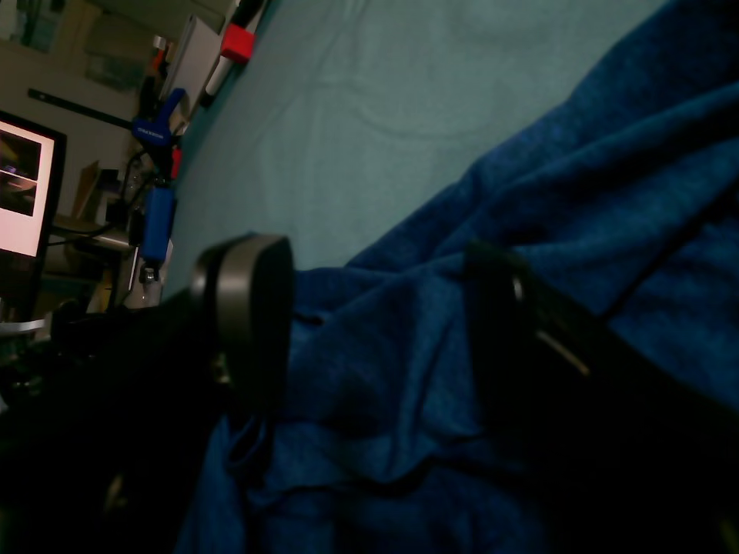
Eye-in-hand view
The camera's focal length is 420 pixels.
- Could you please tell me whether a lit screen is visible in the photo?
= Yes, at the left edge.
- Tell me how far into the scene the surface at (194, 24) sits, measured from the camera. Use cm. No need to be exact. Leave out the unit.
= 67
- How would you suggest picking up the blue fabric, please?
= Gently pinch a raised fold between the gripper's fingers and lift it slowly.
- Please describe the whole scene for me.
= A dark gripper is positioned over crumpled dark blue fabric, which lies on a pale teal surface. The view is tilted and dimly lit, with a lit screen on the left and assorted tools and other items in the cluttered background.
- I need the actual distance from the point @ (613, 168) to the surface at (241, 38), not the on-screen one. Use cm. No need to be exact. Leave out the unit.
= 53
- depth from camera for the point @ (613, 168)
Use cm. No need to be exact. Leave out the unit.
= 10
